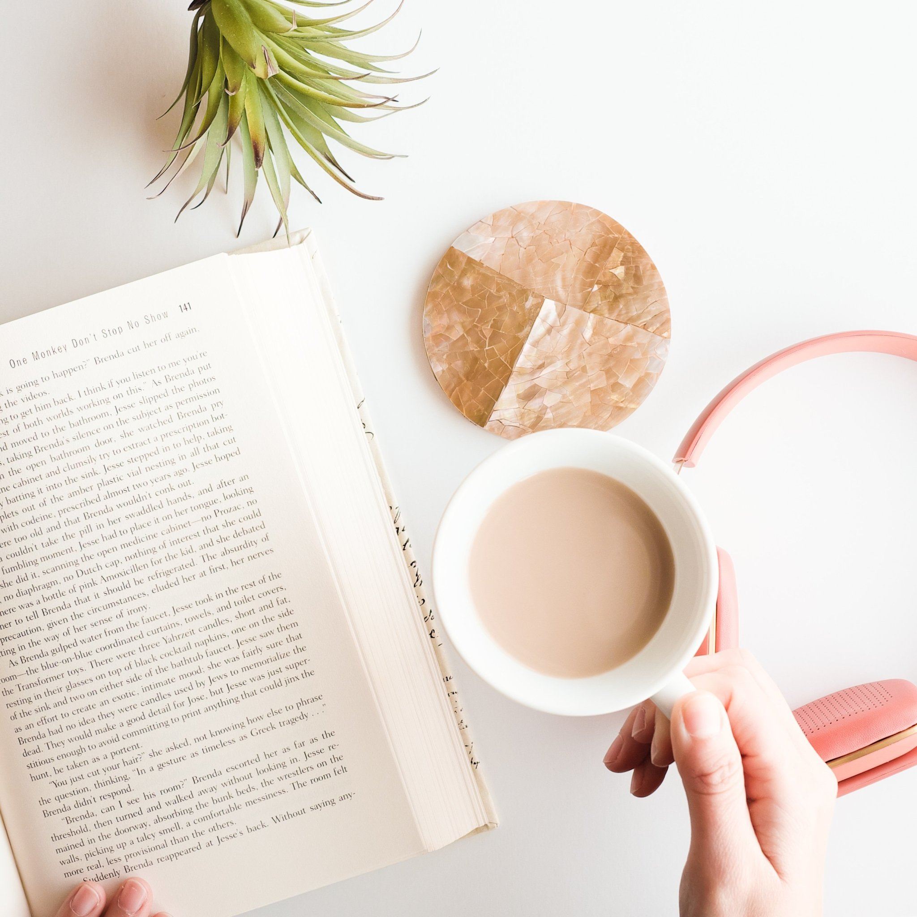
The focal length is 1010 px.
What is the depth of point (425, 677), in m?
0.407
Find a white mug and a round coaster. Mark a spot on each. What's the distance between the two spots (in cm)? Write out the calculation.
White mug: at (675, 624), depth ≈ 32.1 cm
Round coaster: at (546, 320), depth ≈ 40.2 cm
Offset in the image plane ≈ 11.4 cm
Depth offset = 40.2 − 32.1 = 8.1 cm
Total distance = √(offset in the image plane² + depth offset²) = √(11.4² + 8.1²) = 14.0 cm
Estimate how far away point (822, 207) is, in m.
0.415
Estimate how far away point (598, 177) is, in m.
0.413
